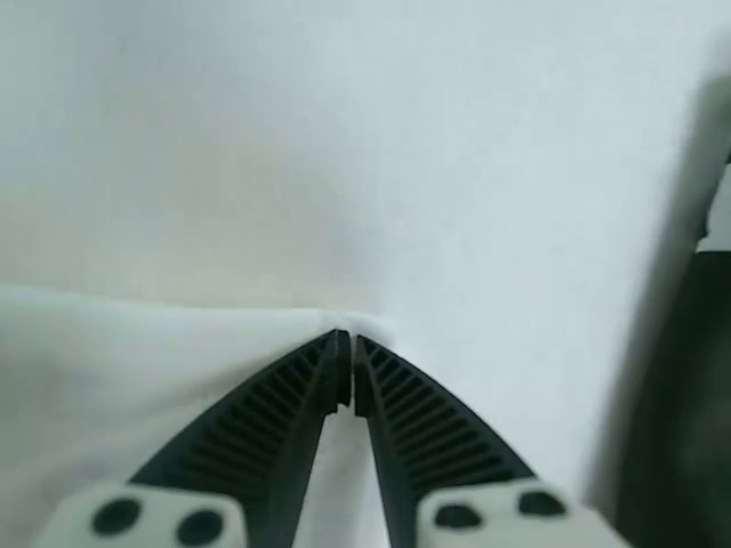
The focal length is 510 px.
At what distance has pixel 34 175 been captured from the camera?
11.8cm

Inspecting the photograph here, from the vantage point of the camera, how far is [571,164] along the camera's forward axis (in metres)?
0.12

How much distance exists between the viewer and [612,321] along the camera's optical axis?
0.417ft

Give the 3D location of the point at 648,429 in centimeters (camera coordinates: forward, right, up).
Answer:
(12.1, 6.4, -3.6)

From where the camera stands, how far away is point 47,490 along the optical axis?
4.99 inches

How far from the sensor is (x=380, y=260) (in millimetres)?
123

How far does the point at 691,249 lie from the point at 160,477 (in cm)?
12.5

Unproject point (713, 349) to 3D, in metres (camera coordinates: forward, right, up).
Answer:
(0.113, 0.074, -0.017)

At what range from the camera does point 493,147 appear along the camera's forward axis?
121 millimetres

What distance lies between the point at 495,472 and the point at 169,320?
0.08m

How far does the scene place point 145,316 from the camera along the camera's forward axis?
0.12 meters

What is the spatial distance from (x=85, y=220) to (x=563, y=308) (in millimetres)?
115

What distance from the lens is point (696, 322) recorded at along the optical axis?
11.6cm

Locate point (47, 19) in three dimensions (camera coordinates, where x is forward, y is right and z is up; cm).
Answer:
(11.3, -7.3, 5.6)

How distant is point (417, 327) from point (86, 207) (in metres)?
0.08

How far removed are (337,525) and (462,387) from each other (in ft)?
0.16

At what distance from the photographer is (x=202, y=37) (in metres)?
0.12

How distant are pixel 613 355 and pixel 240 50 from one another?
0.11 metres
